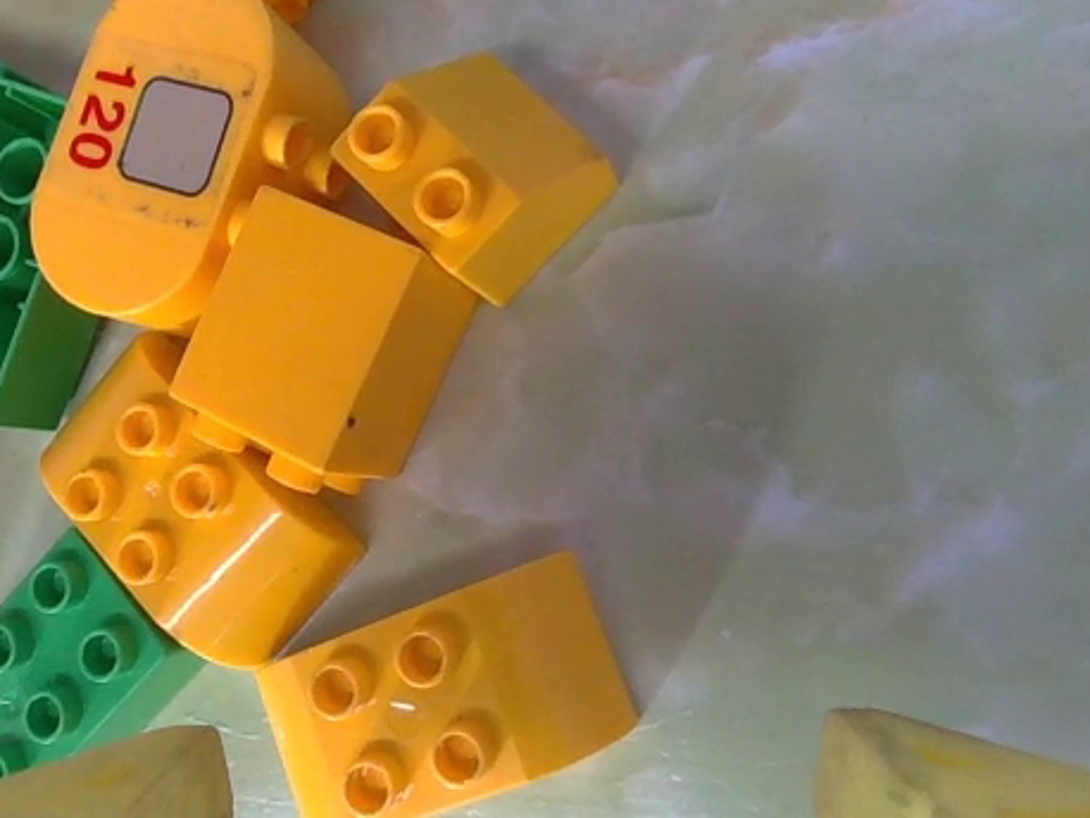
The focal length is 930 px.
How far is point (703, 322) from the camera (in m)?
0.162
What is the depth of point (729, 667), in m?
0.155
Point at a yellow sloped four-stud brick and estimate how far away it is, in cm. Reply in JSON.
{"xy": [446, 697], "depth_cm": 14.7}
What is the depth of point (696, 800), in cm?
15.4
